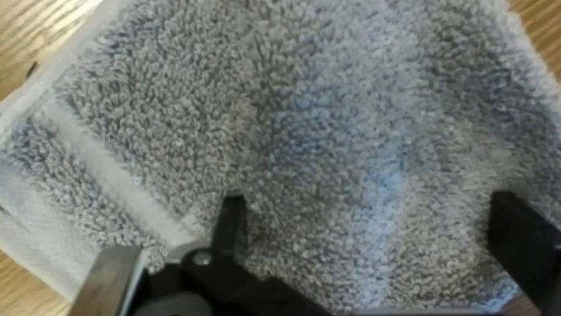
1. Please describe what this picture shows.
A grey towel lies on a wooden surface, with the dark fingers of a gripper visible at the lower edge and right side of the view.
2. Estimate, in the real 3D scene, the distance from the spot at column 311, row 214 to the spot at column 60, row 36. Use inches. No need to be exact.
4 in.
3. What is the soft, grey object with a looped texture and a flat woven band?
It is a towel.
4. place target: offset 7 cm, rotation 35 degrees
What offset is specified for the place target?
The specified offset is 7 cm.
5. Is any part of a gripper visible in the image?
Yes, it is.
